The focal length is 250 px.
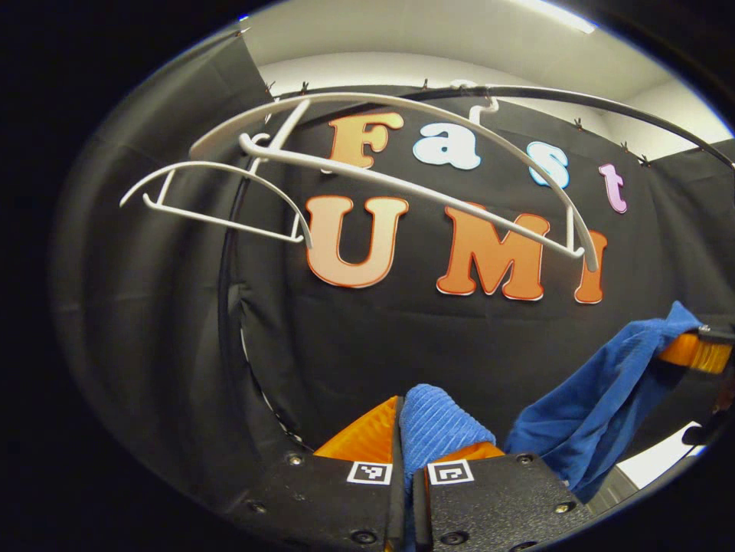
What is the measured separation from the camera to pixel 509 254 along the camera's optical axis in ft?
2.11

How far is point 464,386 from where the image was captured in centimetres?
65.7

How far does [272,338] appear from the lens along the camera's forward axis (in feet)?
2.69

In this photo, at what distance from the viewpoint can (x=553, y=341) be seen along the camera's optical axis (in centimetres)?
60.6

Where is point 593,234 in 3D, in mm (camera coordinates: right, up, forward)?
(789, 179, 580)

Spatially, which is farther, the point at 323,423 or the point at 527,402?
the point at 323,423

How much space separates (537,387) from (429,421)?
0.83 meters

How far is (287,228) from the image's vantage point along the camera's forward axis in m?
0.83

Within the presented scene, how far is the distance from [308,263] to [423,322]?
0.42 m

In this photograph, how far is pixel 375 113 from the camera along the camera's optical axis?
2.355 feet

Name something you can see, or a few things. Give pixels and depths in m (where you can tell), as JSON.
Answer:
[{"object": "smaller", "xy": [216, 204], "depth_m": 0.673}, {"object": "dark curved rail", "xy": [611, 107]}, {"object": "blue garment", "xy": [595, 399]}]

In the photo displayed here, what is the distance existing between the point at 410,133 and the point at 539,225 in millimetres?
554

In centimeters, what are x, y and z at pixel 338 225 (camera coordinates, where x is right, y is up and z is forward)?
(-9.2, 17.5, 74.4)

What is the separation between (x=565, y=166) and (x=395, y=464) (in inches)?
40.50

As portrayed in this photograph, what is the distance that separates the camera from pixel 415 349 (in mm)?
698

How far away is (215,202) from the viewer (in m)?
0.67
